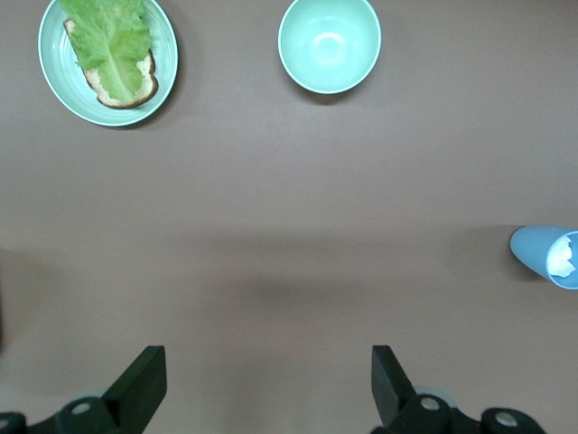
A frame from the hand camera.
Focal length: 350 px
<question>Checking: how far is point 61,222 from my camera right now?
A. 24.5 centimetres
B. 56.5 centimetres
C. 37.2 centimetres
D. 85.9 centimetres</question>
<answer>B</answer>
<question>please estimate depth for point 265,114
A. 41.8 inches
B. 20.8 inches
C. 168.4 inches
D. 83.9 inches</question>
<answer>B</answer>
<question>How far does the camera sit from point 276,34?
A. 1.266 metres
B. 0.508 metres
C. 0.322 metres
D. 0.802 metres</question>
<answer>B</answer>
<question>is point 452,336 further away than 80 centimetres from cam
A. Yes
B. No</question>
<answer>B</answer>
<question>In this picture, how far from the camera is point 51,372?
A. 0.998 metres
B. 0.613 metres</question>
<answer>B</answer>
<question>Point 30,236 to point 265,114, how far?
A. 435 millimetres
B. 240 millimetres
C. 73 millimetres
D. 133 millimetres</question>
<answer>A</answer>
